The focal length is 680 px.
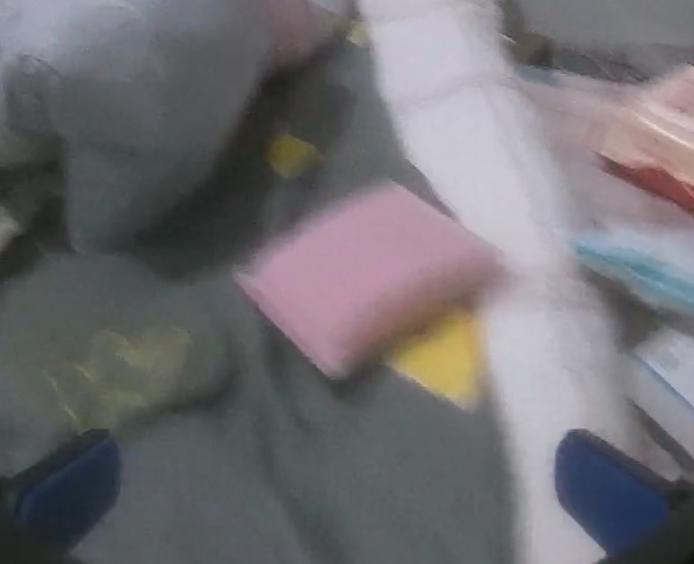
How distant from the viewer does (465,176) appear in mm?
406

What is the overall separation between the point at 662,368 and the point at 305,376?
0.171 meters

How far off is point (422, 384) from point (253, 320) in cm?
9.8

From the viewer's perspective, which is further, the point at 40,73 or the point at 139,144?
the point at 139,144

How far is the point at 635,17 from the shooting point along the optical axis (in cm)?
177.2

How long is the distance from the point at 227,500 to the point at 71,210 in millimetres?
242

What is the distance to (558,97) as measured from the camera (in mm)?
602

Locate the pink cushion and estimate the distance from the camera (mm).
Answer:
[363, 277], 308 mm

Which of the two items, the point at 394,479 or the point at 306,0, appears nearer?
the point at 394,479

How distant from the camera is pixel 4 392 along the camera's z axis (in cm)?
30.9

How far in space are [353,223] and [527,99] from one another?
0.235m

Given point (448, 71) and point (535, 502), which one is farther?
point (448, 71)

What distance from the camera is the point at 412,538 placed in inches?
8.80

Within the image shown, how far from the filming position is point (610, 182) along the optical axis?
491mm

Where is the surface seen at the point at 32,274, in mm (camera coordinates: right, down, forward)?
(-200, -4, 395)

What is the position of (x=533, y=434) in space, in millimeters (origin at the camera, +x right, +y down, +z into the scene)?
(74, 61, 255)

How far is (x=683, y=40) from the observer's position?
178.2 cm

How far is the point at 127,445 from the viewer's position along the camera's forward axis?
0.285 m

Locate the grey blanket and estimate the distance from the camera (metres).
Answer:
[242, 531], 0.237 metres
